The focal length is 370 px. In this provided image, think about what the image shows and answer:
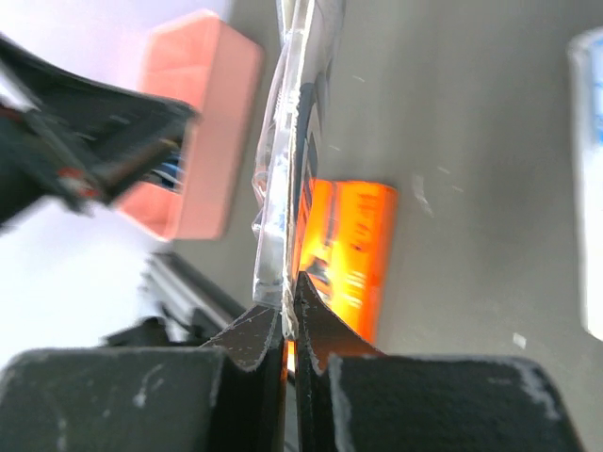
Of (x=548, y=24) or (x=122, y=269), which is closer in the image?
(x=548, y=24)

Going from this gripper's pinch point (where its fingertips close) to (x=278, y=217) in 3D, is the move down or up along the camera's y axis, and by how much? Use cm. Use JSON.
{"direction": "up", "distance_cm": 2.4}

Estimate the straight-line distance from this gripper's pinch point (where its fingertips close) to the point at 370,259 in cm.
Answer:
19.3

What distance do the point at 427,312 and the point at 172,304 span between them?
46.4cm

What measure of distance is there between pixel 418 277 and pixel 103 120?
0.266 meters

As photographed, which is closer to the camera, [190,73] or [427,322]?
[427,322]

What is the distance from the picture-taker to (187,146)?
472 mm

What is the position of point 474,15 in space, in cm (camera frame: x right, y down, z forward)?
(14.5, -17.9, 30.7)

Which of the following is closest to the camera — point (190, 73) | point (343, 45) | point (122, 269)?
point (343, 45)

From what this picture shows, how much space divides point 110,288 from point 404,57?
2.105 feet

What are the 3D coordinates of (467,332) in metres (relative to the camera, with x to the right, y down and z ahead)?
(0.130, 0.081, 0.286)

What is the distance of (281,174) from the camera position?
10.9cm

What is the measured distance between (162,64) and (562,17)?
1.838 ft

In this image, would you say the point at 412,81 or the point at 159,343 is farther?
the point at 159,343

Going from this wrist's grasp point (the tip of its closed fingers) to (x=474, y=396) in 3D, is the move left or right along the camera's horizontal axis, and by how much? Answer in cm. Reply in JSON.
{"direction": "right", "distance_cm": 1.9}

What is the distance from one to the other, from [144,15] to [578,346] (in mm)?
714

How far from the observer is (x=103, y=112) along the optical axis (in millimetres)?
225

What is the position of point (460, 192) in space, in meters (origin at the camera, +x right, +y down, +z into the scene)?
(0.130, -0.030, 0.301)

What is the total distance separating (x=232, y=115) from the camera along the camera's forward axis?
50.4cm

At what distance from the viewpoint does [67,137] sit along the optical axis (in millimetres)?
206

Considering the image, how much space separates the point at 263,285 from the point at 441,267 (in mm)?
234

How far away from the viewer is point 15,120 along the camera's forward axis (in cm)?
21.5

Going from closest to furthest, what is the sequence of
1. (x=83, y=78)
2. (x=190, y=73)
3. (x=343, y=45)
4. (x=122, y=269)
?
(x=83, y=78)
(x=343, y=45)
(x=190, y=73)
(x=122, y=269)

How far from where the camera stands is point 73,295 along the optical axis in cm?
65.7

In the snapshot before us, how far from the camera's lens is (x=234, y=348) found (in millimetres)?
76

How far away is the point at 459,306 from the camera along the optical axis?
11.53 inches

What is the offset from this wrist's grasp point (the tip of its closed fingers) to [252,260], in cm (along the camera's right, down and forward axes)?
(-6.2, 2.1, 34.2)
